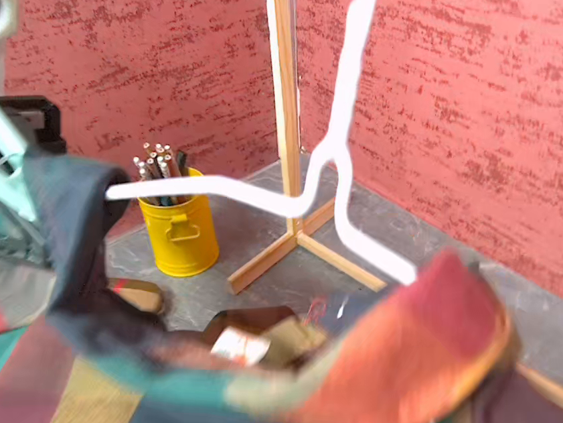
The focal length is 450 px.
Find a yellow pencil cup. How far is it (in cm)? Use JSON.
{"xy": [180, 225], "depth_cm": 59.2}
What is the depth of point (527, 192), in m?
0.60
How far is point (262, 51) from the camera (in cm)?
81.8
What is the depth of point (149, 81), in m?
0.70
